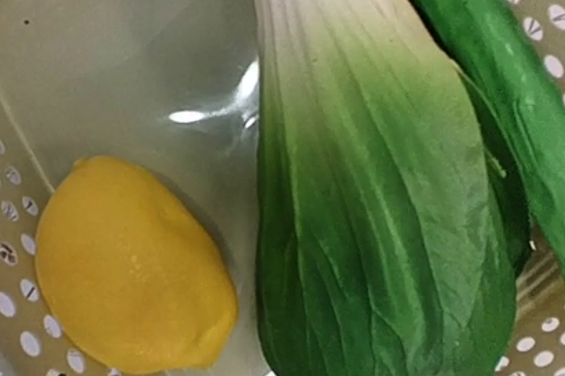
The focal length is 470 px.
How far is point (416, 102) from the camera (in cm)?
12.2
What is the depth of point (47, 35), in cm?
19.9
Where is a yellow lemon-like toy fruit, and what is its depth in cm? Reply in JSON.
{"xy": [134, 283], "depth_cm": 14.3}
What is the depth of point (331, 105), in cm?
12.5
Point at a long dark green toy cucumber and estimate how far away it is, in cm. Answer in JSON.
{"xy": [510, 108], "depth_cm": 13.5}
